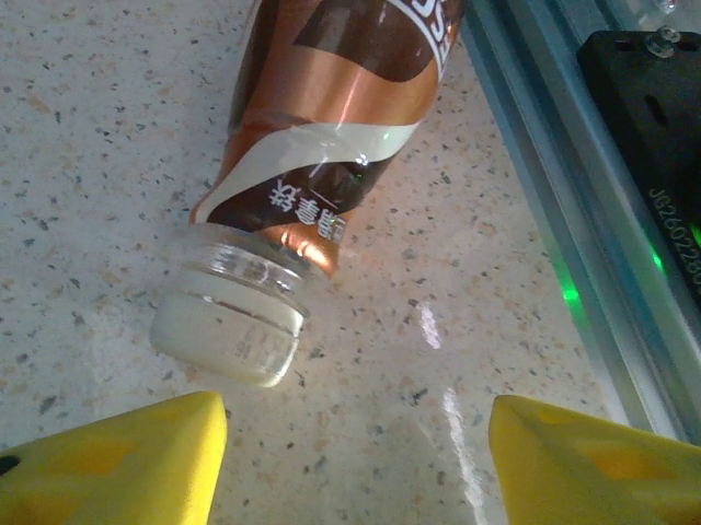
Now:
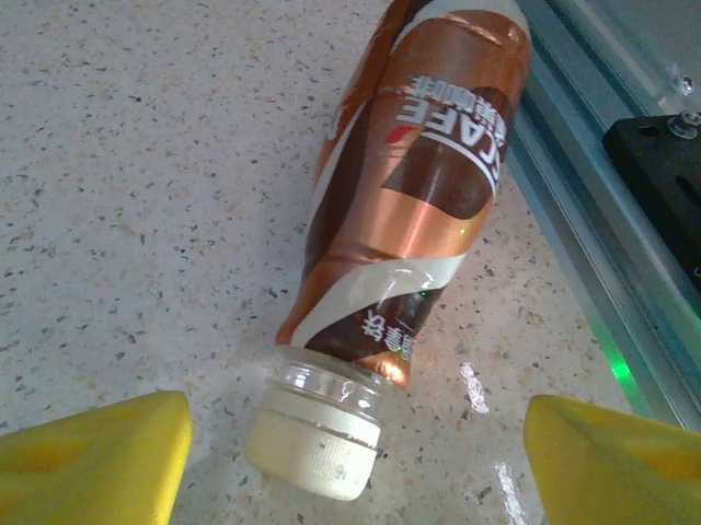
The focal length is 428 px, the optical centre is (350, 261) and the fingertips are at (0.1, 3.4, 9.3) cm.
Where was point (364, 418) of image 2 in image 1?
[284, 302]
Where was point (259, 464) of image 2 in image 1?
[175, 350]
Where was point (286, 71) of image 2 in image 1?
out of view
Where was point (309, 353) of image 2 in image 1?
[220, 229]
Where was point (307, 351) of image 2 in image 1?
[217, 227]
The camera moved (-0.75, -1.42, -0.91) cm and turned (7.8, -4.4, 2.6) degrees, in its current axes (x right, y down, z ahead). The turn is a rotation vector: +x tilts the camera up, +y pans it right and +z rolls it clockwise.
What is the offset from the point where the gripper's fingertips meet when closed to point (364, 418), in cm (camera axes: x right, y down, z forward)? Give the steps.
Same point in image 1: (284, 302)
Lens distortion: small
Without the rotation = (284, 302) rotated by (-7.8, 4.4, -2.6) degrees = (320, 364)
Disparity in y = 364 - 418 = -54 px
Pixels from centre = 364 - 261 = 103 px
Depth = (focal length * move down - pixels from centre * move ahead) / disparity = (428 * (-1.42) - 103 * (-0.91)) / (-54) = (-607.76 - (-93.73)) / (-54) = -514.03 / (-54) = 9.5 cm
Right of the camera = (x - centre x) * depth / focal length = (364 - 350) * 9.5 / 428 = 0.3 cm
Down from the camera = (y - centre y) * depth / focal length = (418 - 261) * 9.5 / 428 = 3.5 cm
Offset = (right, down, depth) - fingertips = (0.3, 3.5, 9.5) - (0.1, 3.4, 9.3) = (0.2, 0.1, 0.2) cm
Would the fingertips close on that exact spot? yes
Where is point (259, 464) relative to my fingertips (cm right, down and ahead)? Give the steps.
Same point in image 1: (175, 350)
Lens distortion: small
Without the rotation = (175, 350) rotated by (-7.8, 4.4, -2.6) degrees = (212, 417)
Disparity in x = 212 - 259 = -47 px
Pixels from centre = 212 - 350 = -138 px
Depth = (focal length * move right - pixels from centre * move ahead) / disparity = (428 * (-0.75) - (-138) * (-0.91)) / (-47) = (-321 - 125.58) / (-47) = -446.58 / (-47) = 9.5 cm
Right of the camera = (x - centre x) * depth / focal length = (259 - 350) * 9.5 / 428 = -2.0 cm
Down from the camera = (y - centre y) * depth / focal length = (464 - 261) * 9.5 / 428 = 4.5 cm
Offset = (right, down, depth) - fingertips = (-2.0, 4.5, 9.5) - (0.1, 3.4, 9.3) = (-2.1, 1.1, 0.2) cm
Would the fingertips close on that exact spot? maybe
